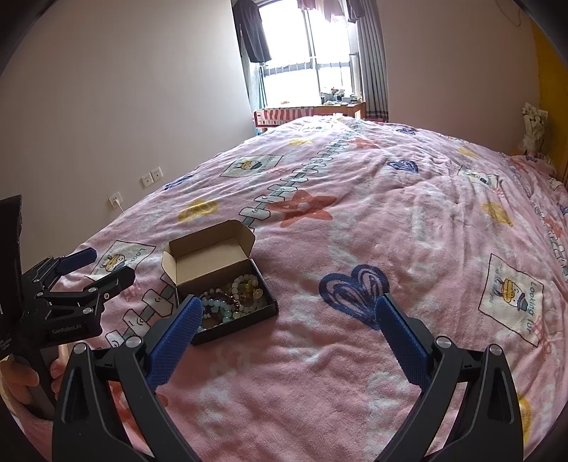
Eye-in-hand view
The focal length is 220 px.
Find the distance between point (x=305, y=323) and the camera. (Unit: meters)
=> 0.305 meters.
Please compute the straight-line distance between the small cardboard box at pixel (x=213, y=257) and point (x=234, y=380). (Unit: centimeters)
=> roughly 23.1 centimeters
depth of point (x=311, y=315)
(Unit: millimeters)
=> That's 314 millimeters.
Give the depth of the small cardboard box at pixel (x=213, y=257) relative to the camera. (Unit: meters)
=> Close to 0.402 meters.
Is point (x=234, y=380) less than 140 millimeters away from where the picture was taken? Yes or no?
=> no
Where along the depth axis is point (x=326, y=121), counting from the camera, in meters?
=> I'd estimate 1.240 meters.
